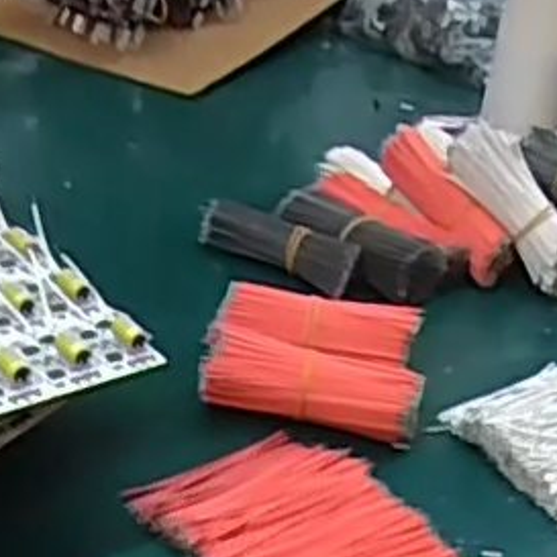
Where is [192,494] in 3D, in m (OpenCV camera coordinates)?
(-0.032, 0.081, 0.433)

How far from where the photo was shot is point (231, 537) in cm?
40.8

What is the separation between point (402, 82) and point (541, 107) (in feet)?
0.481

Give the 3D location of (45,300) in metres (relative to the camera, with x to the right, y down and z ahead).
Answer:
(-0.083, 0.008, 0.418)

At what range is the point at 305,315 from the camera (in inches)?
21.02

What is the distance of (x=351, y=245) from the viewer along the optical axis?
24.11 inches

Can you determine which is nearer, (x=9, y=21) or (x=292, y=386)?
(x=292, y=386)

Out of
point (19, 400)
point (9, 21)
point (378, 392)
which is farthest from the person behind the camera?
point (9, 21)

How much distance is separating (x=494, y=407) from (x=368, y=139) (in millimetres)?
434

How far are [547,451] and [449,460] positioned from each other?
41mm

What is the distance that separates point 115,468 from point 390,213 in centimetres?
25.5

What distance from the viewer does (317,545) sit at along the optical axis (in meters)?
0.411

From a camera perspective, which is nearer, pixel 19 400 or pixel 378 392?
pixel 19 400

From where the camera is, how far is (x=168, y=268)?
2.073 feet

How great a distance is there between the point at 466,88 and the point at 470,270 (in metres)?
0.315

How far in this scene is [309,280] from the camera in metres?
0.613

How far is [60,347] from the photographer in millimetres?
391

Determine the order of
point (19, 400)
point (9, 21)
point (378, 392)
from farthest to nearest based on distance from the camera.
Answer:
point (9, 21), point (378, 392), point (19, 400)

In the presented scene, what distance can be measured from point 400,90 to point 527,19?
0.111 metres

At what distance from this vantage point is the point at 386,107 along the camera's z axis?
0.903 metres

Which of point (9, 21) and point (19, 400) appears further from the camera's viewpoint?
point (9, 21)

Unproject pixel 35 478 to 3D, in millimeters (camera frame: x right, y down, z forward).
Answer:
(-93, 77, 445)

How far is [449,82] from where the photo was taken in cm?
93.6
